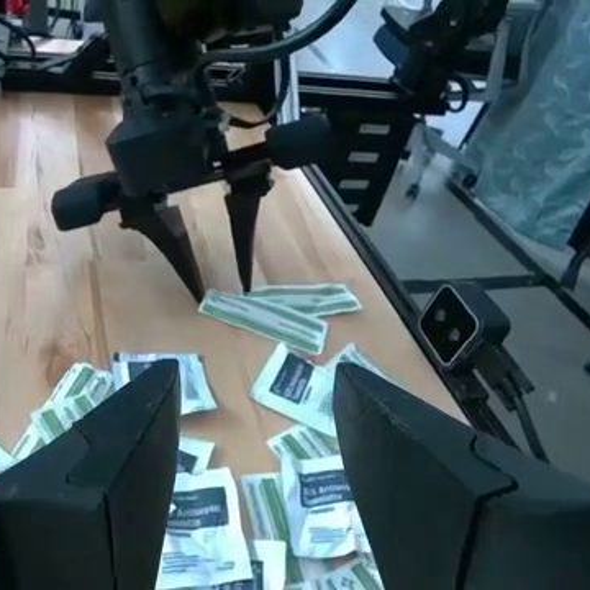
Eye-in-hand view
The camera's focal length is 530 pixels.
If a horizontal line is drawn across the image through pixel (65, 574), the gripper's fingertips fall above it.
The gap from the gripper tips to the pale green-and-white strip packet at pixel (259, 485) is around 18.9 cm.
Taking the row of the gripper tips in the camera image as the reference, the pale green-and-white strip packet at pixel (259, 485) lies below it.
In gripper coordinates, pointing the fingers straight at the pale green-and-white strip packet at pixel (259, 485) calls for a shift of 1.1 cm right and 13.3 cm down.
